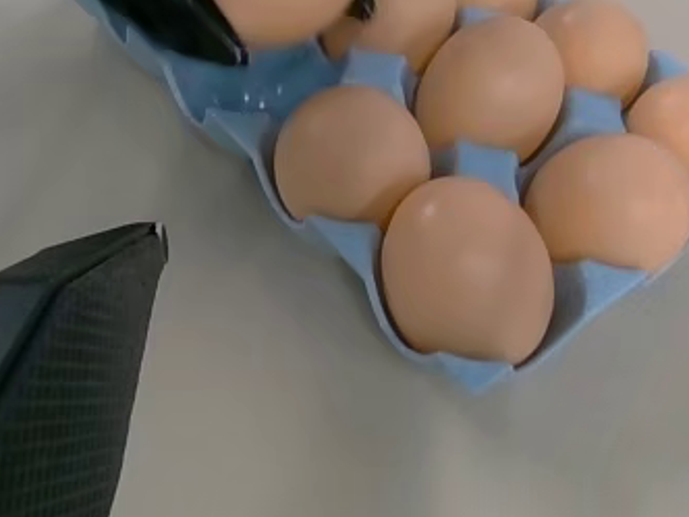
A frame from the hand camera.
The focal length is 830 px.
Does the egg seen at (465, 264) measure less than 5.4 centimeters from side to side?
Yes.

